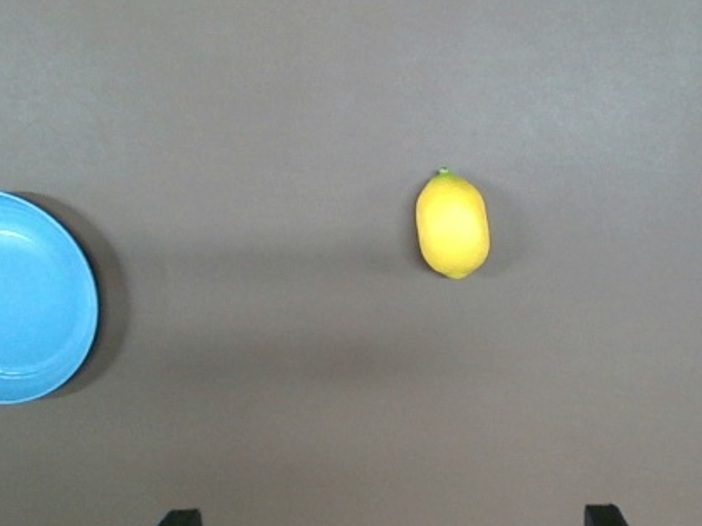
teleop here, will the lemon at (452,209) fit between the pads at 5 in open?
Yes.
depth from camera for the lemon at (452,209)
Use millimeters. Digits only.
515
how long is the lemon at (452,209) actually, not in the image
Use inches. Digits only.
3.4
